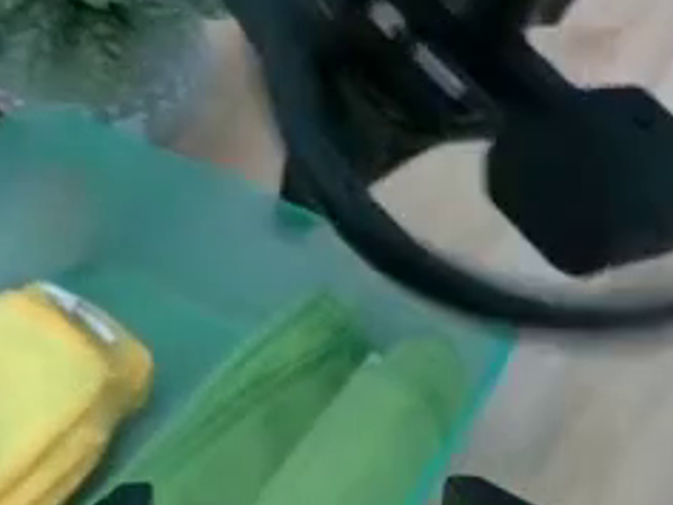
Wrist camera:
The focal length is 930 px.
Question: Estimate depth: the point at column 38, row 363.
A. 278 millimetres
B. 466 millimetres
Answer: A

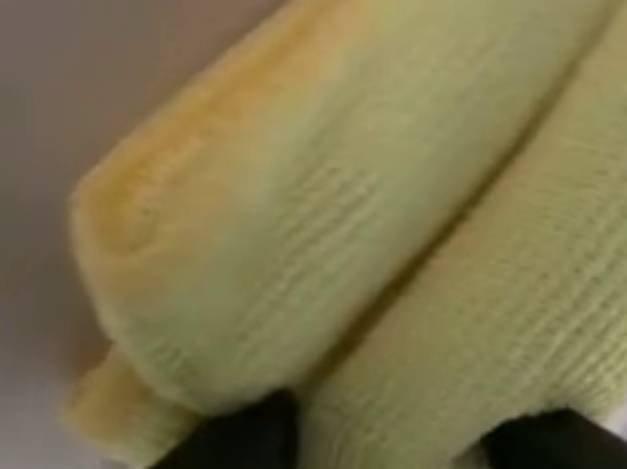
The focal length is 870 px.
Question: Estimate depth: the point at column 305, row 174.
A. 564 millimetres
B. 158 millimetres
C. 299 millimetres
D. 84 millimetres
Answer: D

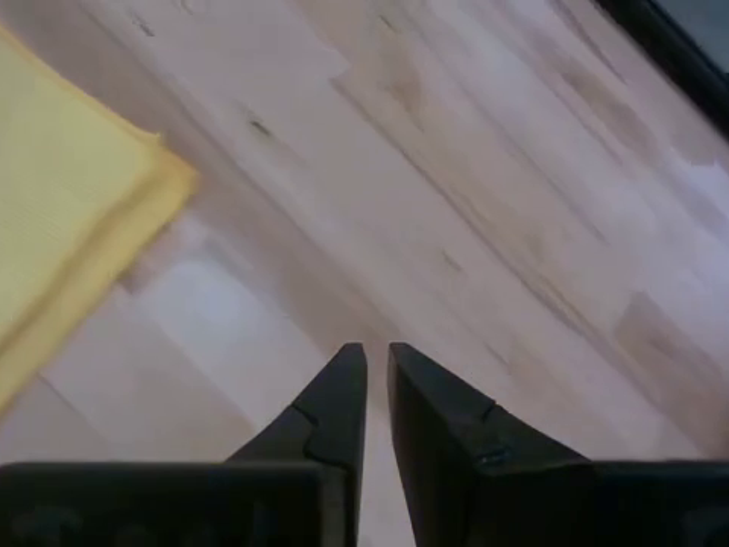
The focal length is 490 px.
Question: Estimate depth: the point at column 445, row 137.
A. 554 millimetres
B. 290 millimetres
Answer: B

